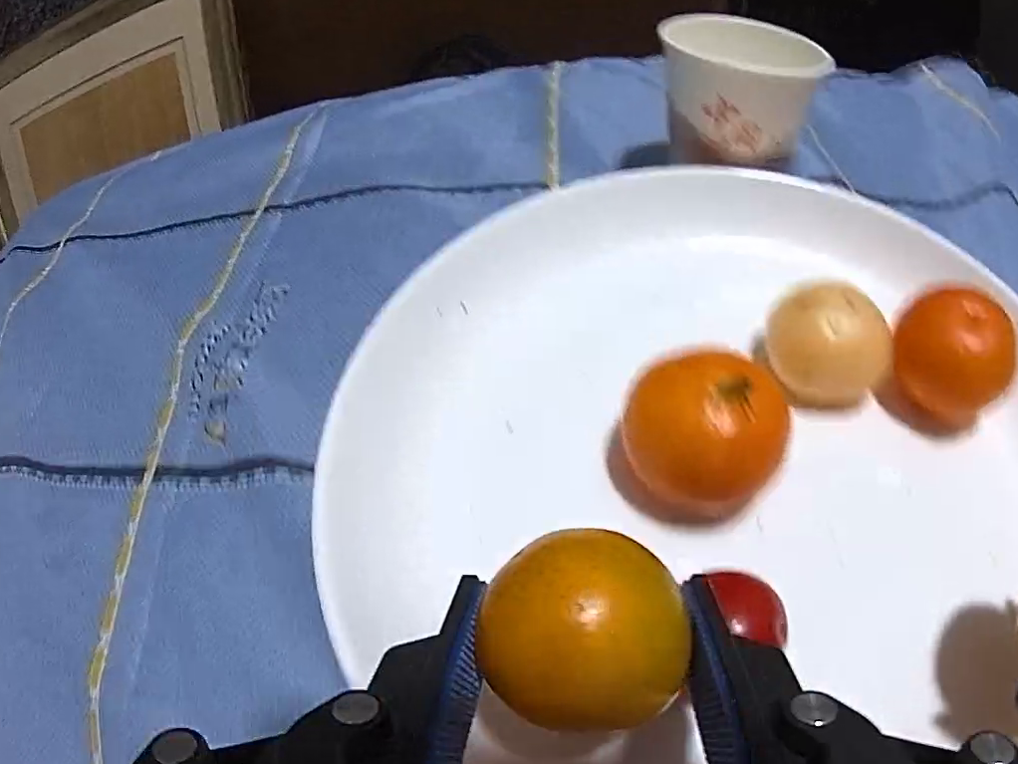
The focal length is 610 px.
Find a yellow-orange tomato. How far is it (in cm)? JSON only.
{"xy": [703, 427], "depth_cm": 15.0}
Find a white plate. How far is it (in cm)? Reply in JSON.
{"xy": [477, 404], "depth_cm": 19.1}
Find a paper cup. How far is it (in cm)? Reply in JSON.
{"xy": [742, 81], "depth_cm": 19.7}
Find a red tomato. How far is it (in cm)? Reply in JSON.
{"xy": [753, 612], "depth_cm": 13.1}
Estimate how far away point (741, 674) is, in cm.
8.8
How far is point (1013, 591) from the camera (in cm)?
15.8
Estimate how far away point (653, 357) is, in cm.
20.7
